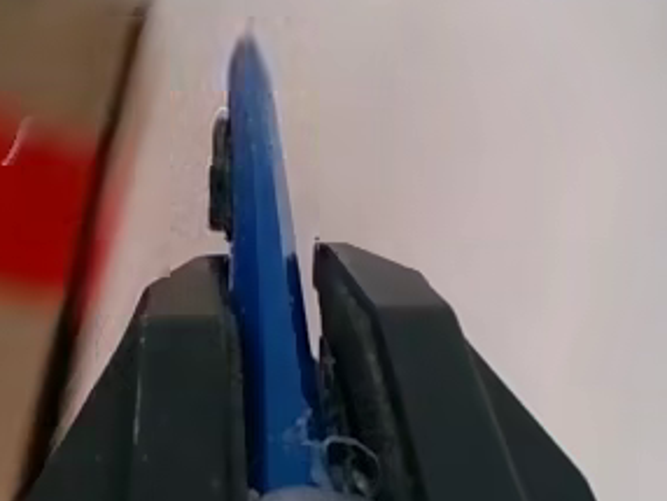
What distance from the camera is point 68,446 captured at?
66 millimetres

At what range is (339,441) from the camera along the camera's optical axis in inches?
2.85

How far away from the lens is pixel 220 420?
0.066m

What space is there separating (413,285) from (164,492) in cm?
3.2

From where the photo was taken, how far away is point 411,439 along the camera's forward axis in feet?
0.217

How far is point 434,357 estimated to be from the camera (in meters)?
0.073

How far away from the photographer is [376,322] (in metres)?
0.076

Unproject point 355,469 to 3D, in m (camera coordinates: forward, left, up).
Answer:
(0.070, -0.002, -0.016)

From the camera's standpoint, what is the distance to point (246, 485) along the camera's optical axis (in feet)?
0.203

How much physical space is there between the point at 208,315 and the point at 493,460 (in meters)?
0.025

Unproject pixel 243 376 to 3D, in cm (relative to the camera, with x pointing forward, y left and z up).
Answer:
(7.6, 0.7, -1.0)

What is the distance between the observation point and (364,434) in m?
0.072

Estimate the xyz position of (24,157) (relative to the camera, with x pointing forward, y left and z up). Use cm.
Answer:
(23.3, 8.1, 2.4)

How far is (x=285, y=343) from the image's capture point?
7.9cm
